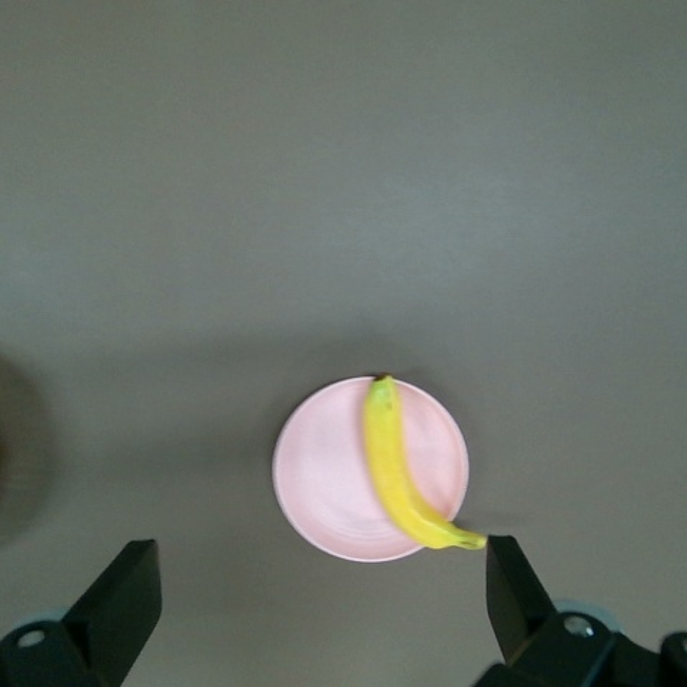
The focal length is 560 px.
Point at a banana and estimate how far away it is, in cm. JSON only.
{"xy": [400, 465], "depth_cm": 56.8}
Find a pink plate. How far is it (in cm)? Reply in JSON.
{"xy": [324, 480], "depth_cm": 58.4}
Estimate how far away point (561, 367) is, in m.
0.58
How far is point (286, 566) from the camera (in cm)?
60.3
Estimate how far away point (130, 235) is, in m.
0.56
